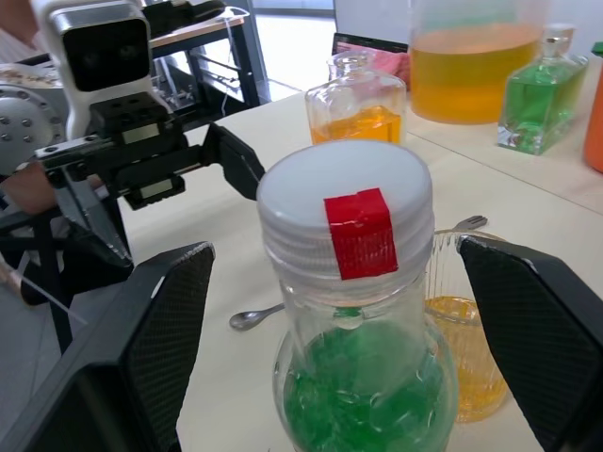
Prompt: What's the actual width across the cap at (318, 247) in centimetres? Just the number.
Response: 3.6

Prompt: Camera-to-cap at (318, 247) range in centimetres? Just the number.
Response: 6.9

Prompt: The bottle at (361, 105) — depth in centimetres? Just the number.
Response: 36.7

